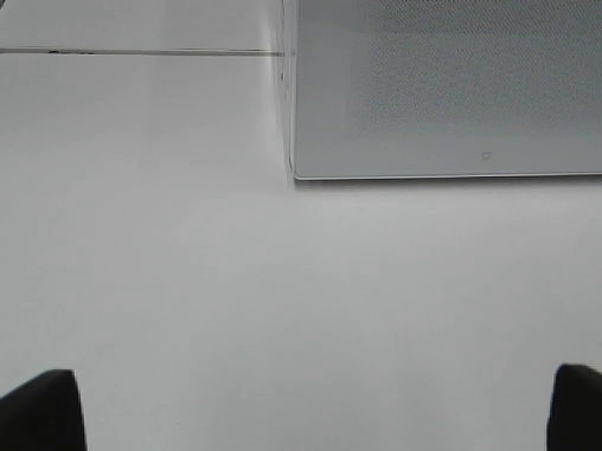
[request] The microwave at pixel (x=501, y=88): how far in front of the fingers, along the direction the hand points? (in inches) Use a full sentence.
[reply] In the gripper's forward direction, the gap from the tips to the microwave at pixel (x=501, y=88) measures 15.0 inches.
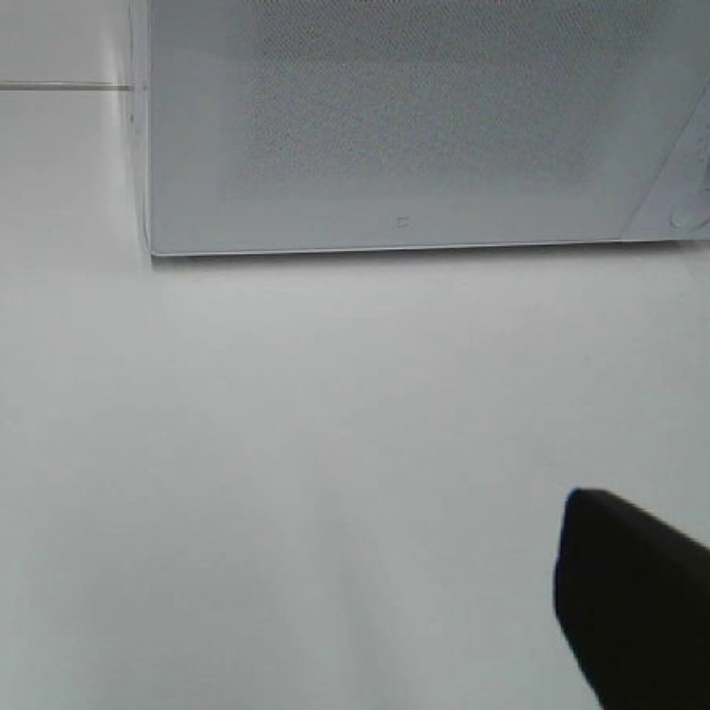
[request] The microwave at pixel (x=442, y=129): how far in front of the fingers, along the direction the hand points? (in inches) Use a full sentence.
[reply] In the gripper's forward direction, the gap from the tips to the microwave at pixel (x=442, y=129) measures 15.4 inches.
